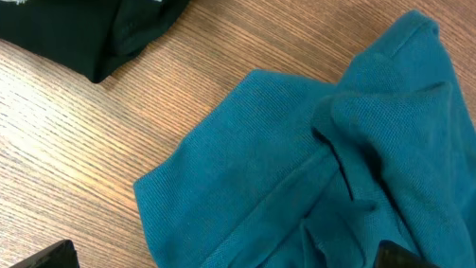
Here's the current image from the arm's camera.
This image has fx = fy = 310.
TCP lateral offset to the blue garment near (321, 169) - 6.3 cm right
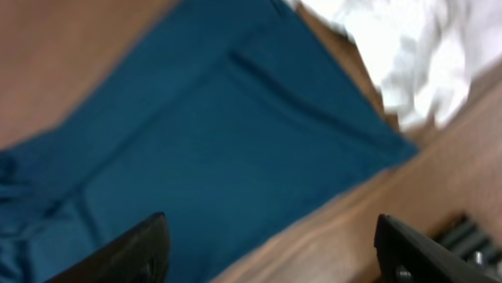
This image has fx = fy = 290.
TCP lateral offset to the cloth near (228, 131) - 7.1 cm left
